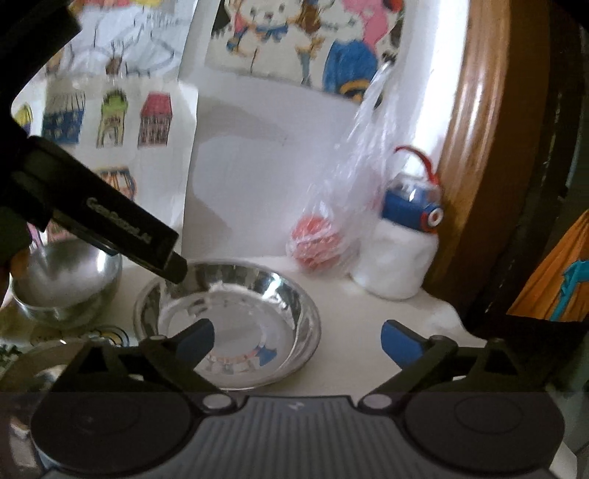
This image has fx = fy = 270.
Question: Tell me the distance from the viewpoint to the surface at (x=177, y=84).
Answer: ~232 millimetres.

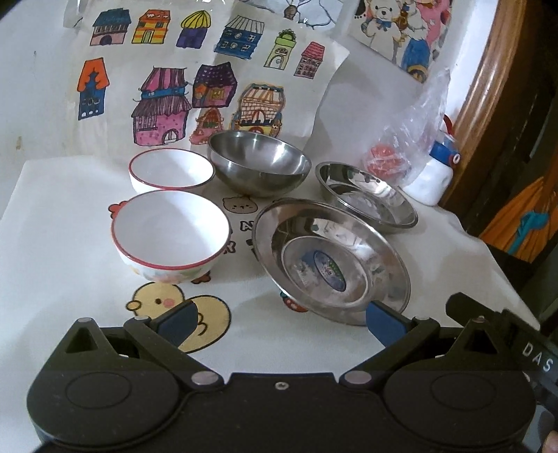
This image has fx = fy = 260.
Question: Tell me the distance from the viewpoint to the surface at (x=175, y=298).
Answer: ~173 millimetres.

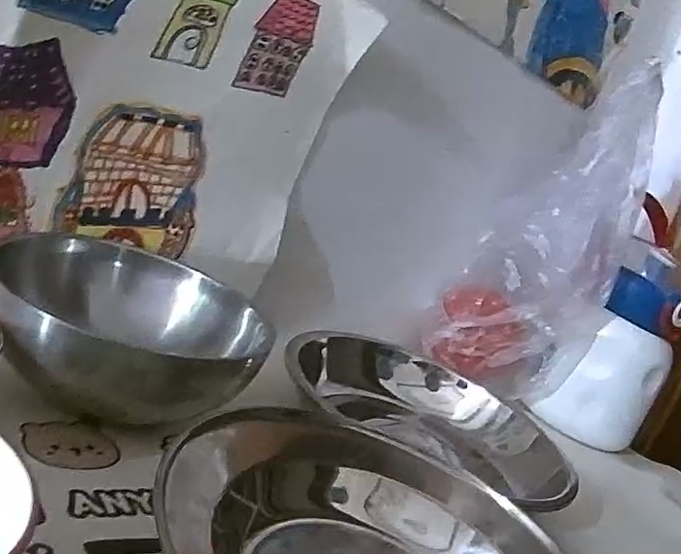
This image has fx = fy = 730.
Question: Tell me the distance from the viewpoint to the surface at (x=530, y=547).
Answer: ~230 millimetres.

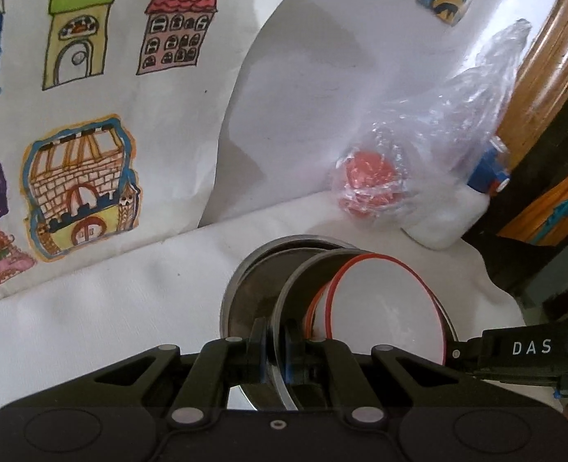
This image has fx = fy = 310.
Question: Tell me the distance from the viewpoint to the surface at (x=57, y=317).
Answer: ~170 millimetres.

